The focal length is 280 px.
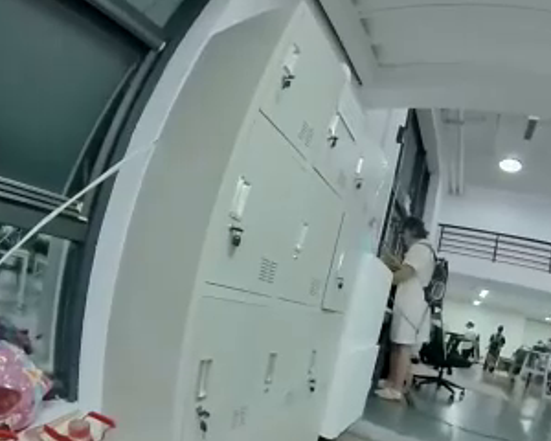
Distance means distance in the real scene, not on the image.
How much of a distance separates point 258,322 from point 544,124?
513.3cm

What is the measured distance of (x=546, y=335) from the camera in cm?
276.5

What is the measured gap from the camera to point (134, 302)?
29.81 inches

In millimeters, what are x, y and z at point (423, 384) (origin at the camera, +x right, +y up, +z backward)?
(1553, -1696, -2296)

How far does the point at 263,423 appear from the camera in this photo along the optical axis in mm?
779

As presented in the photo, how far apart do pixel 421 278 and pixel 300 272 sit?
4.743 ft

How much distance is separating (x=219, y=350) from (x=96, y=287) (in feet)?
2.051

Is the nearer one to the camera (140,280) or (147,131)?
(140,280)

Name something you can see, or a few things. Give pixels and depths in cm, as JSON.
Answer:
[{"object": "person", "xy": [408, 307], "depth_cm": 190.9}]

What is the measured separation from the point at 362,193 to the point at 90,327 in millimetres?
1278

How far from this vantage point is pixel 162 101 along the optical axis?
3.658 feet

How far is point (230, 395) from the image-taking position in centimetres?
67.9

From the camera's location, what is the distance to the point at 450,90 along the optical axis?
1.737 metres

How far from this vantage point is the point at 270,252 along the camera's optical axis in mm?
823

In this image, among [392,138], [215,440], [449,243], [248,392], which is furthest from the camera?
[449,243]

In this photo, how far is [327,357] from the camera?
1.139 metres

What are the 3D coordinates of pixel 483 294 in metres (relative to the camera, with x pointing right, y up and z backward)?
(3.410, -1.028, -3.649)

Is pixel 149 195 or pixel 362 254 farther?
pixel 362 254
